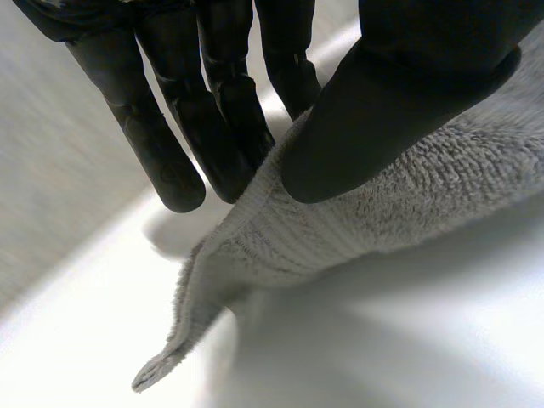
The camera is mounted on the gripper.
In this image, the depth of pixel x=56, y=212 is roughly 553mm.
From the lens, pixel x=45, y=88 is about 531mm away.
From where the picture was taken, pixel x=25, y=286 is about 534mm away.
